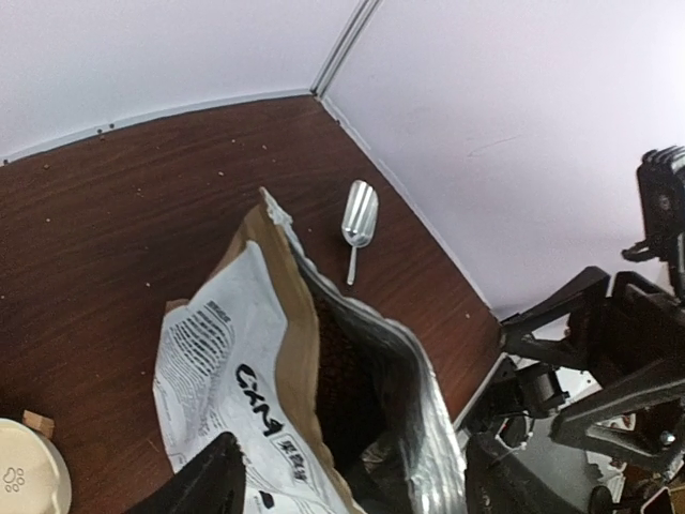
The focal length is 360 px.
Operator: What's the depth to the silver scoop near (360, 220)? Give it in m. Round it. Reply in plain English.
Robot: The range from the camera to the silver scoop near (360, 220) is 0.57 m.
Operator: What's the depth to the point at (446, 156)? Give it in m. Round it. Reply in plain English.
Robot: The range from the camera to the point at (446, 156) is 0.69 m.
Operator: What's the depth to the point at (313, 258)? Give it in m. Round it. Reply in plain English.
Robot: The range from the camera to the point at (313, 258) is 0.55 m.
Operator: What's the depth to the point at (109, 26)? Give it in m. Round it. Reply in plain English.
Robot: The range from the camera to the point at (109, 26) is 0.35 m.
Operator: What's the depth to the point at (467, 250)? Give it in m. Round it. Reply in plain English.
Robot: The range from the camera to the point at (467, 250) is 0.75 m.
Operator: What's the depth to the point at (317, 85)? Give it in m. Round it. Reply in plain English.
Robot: The range from the camera to the point at (317, 85) is 0.80 m.
